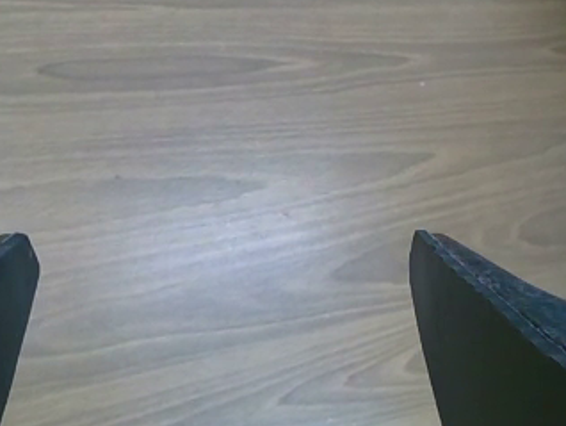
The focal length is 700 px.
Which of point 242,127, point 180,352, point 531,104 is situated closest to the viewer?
point 180,352

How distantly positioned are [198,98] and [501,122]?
0.240 m

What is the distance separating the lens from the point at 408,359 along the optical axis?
1.503 feet

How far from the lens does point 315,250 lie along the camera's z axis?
1.460ft

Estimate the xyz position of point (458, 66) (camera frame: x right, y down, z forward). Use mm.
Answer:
(132, -110, 526)

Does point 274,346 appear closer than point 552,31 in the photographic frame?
Yes

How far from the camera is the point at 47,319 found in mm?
369

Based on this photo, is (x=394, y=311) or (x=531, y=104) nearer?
(x=394, y=311)

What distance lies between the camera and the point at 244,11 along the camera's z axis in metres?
0.456

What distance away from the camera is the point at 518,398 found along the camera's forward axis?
9.7 cm

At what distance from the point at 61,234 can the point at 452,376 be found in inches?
11.65

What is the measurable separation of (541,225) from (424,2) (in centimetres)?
18.9

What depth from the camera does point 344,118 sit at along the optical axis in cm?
47.3

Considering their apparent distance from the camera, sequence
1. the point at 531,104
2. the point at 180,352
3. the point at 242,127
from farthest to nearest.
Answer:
the point at 531,104 → the point at 242,127 → the point at 180,352

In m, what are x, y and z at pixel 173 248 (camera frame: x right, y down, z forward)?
(-0.064, 0.020, 0.406)

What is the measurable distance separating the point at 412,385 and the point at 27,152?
0.907 feet

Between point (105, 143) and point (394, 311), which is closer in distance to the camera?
point (105, 143)

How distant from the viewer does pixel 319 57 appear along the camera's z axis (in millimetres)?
474

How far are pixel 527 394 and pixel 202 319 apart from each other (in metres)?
0.323

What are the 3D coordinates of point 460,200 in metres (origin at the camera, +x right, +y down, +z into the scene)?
(0.125, -0.010, 0.501)

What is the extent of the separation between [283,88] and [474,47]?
173mm

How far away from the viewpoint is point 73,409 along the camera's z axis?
36.7 centimetres

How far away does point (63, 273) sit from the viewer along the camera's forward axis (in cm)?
37.7
